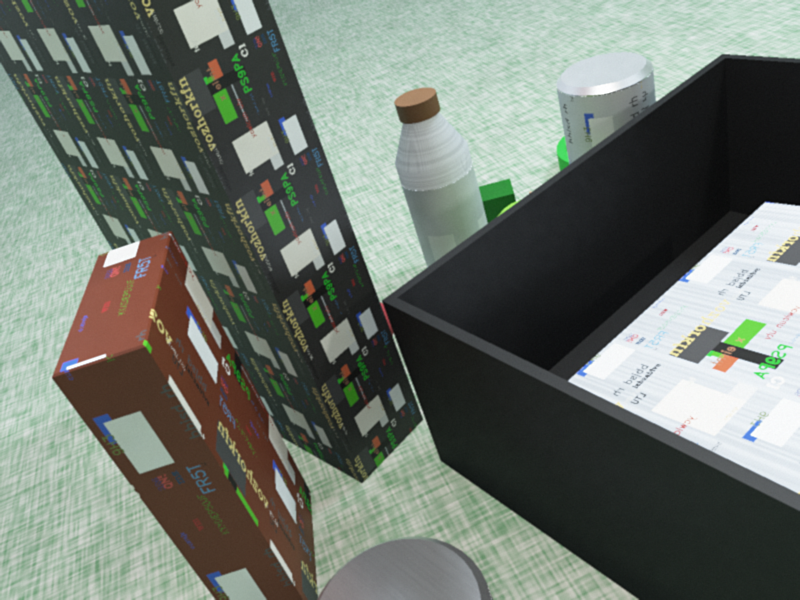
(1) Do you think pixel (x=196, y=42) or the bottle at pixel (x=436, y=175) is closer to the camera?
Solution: pixel (x=196, y=42)
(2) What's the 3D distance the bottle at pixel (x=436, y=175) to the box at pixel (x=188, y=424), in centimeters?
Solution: approx. 28.7 centimetres
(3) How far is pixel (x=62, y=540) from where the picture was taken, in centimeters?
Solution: approx. 46.9 centimetres
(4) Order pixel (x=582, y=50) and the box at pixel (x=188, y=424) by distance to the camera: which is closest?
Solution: the box at pixel (x=188, y=424)
